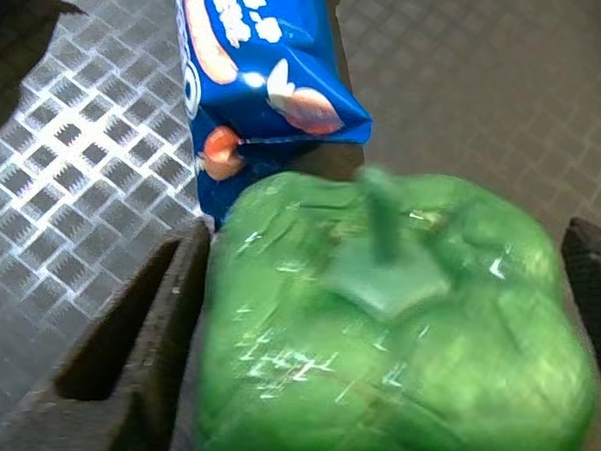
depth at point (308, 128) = 14.7cm.
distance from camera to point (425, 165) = 18.4cm.
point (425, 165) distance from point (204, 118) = 7.4cm.
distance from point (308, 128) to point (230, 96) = 2.1cm.
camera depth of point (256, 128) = 15.2cm.
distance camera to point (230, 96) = 14.6cm.
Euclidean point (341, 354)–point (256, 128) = 8.4cm.
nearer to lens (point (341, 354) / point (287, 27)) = Point (341, 354).
